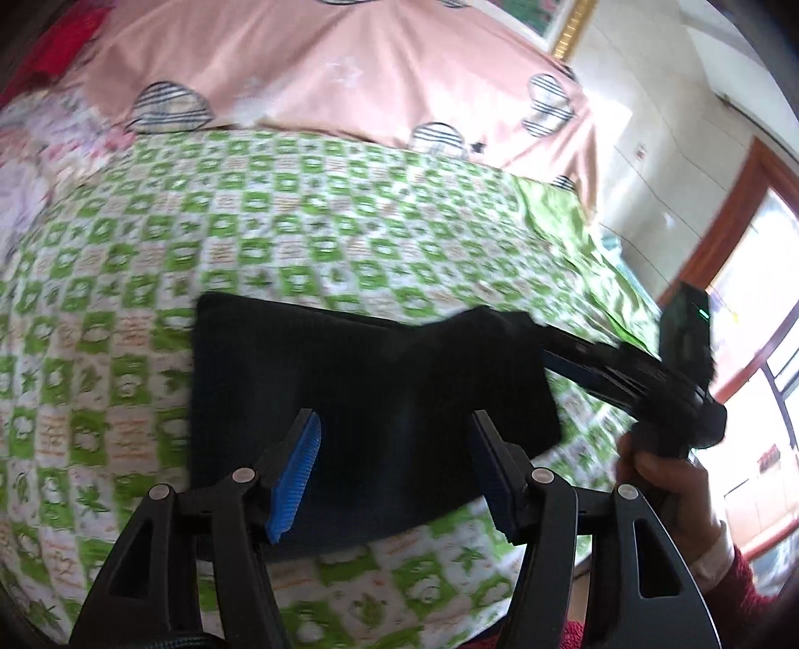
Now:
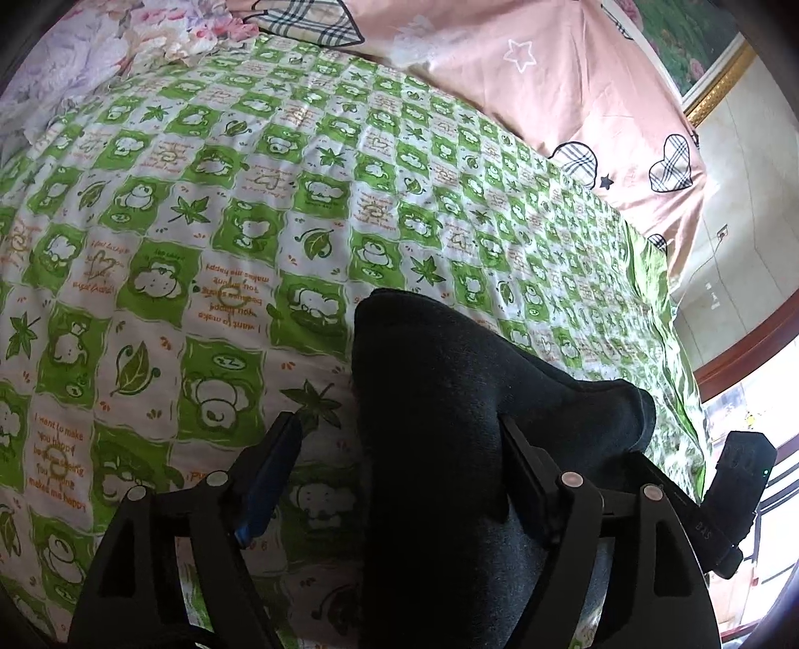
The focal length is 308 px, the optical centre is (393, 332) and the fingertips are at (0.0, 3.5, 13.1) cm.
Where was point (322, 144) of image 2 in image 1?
[183, 219]
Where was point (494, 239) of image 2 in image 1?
[330, 238]
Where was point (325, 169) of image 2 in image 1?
[186, 236]
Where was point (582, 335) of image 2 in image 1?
[441, 288]
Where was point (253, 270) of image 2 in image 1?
[143, 314]
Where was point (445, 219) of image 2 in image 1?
[280, 239]
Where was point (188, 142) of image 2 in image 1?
[101, 247]
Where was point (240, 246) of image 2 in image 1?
[136, 303]
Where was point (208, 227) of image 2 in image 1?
[118, 297]
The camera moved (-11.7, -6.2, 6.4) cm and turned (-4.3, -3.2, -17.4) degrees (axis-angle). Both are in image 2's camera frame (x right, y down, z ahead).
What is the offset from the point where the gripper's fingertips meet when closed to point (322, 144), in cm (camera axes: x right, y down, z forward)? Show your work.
Same point in image 1: (183, 219)
Lens distortion: too large to triangulate
Estimated depth ≈ 21.7 cm
Right of the camera ≈ -5.9 cm
Down from the camera ≈ -15.7 cm
Offset = (right, down, depth) − fingertips = (-5.9, -15.7, 21.7) − (0.0, 3.5, 13.1) = (-5.9, -19.2, 8.6) cm
Is that point where the fingertips would close? no
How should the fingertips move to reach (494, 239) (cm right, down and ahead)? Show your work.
Same point in image 1: (330, 238)
Lens distortion: too large to triangulate
Estimated depth ≈ 28.3 cm
Right of the camera ≈ 10.0 cm
Down from the camera ≈ -9.2 cm
Offset = (right, down, depth) − fingertips = (10.0, -9.2, 28.3) − (0.0, 3.5, 13.1) = (10.0, -12.7, 15.2) cm
Is that point where the fingertips would close? no
